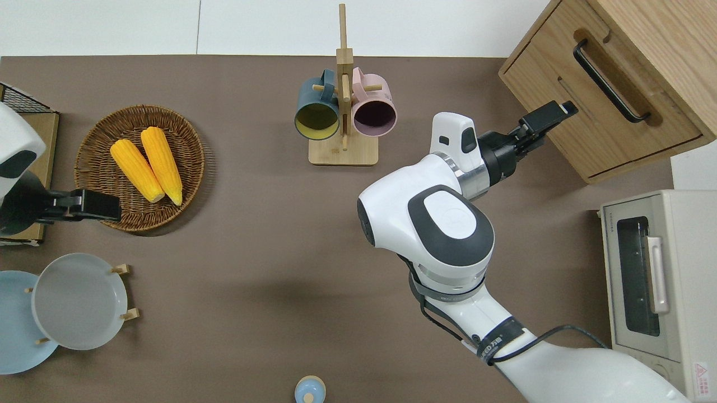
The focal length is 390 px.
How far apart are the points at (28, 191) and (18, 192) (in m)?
0.01
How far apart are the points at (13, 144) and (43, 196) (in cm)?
8.7
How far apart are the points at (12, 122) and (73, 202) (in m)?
0.11
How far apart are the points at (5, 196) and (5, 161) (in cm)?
5.4
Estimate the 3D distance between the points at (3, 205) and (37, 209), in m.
0.04
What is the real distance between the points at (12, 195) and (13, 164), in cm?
4.5
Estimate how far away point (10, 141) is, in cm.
34.9
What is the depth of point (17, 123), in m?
0.36
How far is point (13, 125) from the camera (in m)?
0.35
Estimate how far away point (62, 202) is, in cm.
43.6
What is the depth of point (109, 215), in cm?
47.3
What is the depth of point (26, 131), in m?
0.36
